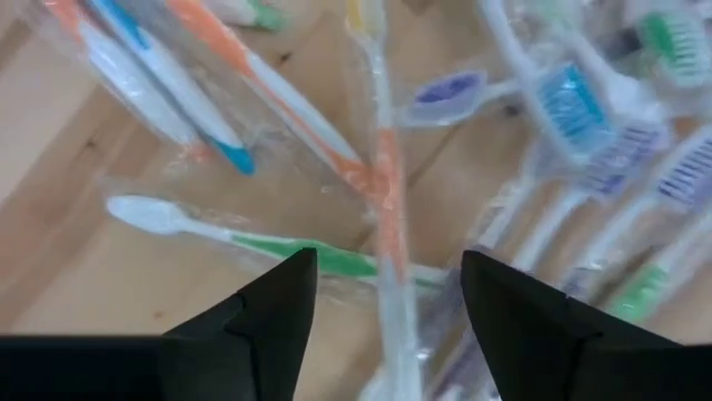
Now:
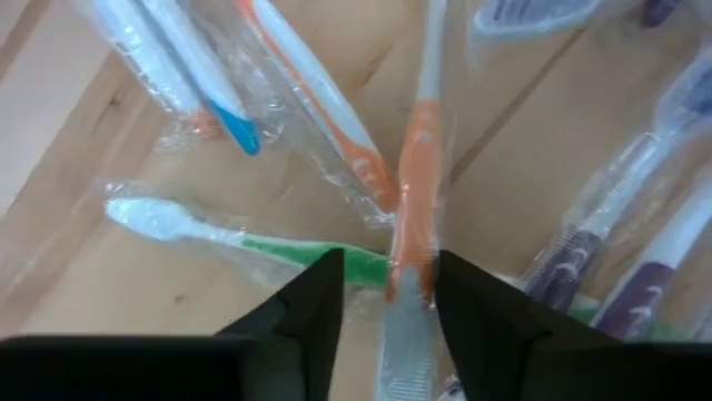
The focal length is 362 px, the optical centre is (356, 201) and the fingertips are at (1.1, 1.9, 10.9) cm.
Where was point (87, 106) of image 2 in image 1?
[64, 144]
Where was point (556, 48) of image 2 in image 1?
[444, 135]
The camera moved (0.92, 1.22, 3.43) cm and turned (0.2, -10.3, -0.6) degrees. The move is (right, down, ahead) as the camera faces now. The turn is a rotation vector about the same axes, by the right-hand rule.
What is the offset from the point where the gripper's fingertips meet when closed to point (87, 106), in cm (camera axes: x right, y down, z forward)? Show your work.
Match in image 1: (64, 144)
Lens distortion: small
Corrected for the turn = (64, 144) rotated by (-0.2, 10.3, 0.6) degrees = (159, 149)
Shift in x = 159 − 87 = 72 px
Pixels from centre = 159 − 356 = -197 px
Depth = (focal length × move right − pixels from centre × move ahead) / shift = (362 × 0.92 − (-197) × 3.43) / 72 = (333.04 − (-675.71)) / 72 = 1008.75 / 72 = 14.0 cm
Right of the camera = (x − centre x) × depth / focal length = (87 − 356) × 14.0 / 362 = -10.4 cm
Down from the camera = (y − centre y) × depth / focal length = (106 − 201) × 14.0 / 362 = -3.7 cm
From the fingertips = (right, down, depth) − fingertips = (-10.4, -3.7, 14.0) − (1.1, 1.9, 10.9) = (-11.5, -5.6, 3.1) cm
Would closing now pinch that exact spot? no
